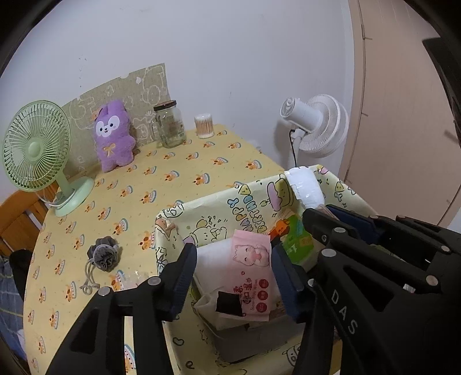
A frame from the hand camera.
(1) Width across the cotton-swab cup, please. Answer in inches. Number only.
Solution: 2.2
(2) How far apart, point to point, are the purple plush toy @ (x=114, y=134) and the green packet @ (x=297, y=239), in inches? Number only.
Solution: 21.1
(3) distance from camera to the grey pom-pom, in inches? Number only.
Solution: 7.8
